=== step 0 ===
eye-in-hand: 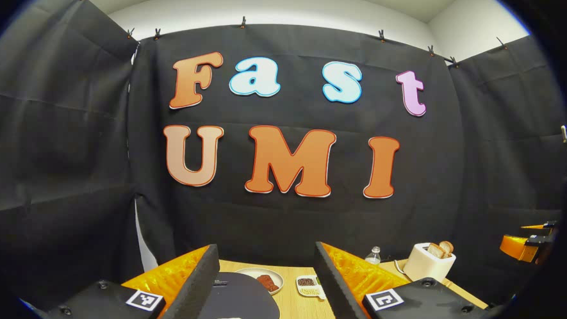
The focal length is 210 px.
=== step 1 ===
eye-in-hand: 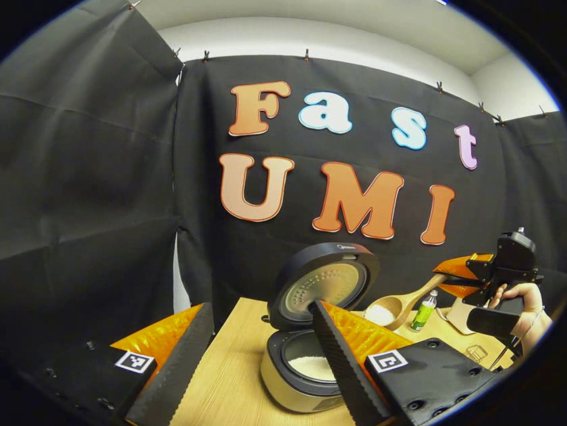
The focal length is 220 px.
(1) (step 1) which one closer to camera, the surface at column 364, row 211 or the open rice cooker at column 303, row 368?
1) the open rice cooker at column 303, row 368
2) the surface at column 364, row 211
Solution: 1)
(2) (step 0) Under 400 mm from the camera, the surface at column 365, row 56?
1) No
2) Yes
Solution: 1)
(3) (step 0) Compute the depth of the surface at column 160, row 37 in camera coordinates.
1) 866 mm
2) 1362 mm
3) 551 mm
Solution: 1)
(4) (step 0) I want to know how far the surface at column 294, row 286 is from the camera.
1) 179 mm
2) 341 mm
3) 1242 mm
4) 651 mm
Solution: 4)
